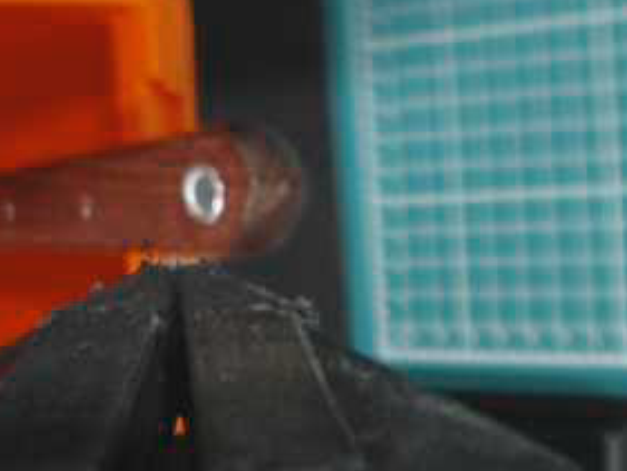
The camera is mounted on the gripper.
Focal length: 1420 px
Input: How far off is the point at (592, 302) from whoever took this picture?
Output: 42.6 centimetres
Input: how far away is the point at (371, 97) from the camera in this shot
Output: 46.2 centimetres
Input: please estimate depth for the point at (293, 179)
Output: 27.1 centimetres
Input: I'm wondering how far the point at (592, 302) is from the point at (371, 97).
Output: 9.7 centimetres
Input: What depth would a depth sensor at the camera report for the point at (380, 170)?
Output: 46.2 centimetres
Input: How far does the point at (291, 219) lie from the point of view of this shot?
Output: 27.4 centimetres
